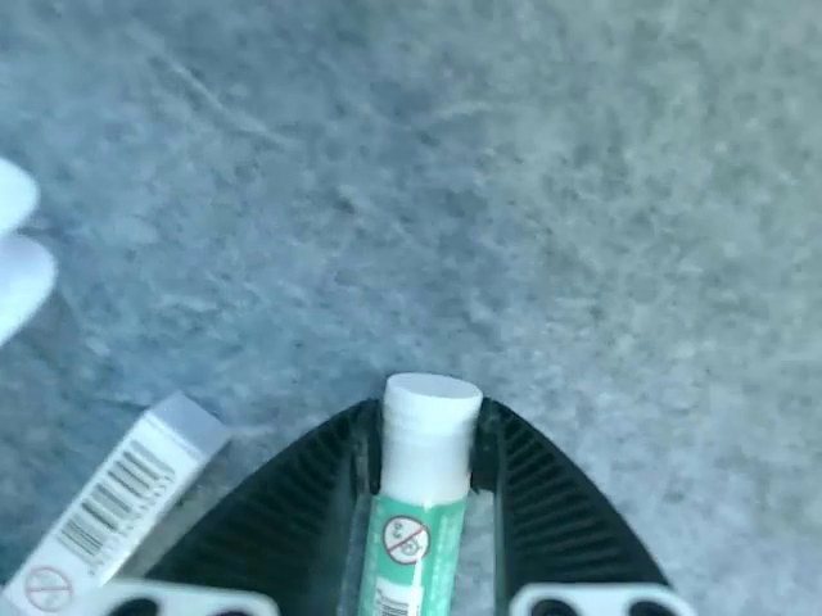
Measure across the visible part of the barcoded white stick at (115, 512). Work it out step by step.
Actual size ≈ 1.5 cm
Opposite edges: (85, 486), (145, 537)
Size in the image = √((145 − 85)² + (537 − 486)²) = 79 px
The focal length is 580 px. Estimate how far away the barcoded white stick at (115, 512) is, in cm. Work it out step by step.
Distance from the camera = focal length × actual size ÷ size in the image = 580 × 1.5 ÷ 79 = 11.0 cm
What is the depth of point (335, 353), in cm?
12.7
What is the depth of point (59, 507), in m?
0.13
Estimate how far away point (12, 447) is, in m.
0.13
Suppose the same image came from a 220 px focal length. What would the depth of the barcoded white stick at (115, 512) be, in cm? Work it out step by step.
Distance from the camera = focal length × actual size ÷ size in the image = 220 × 1.5 ÷ 79 = 4.2 cm
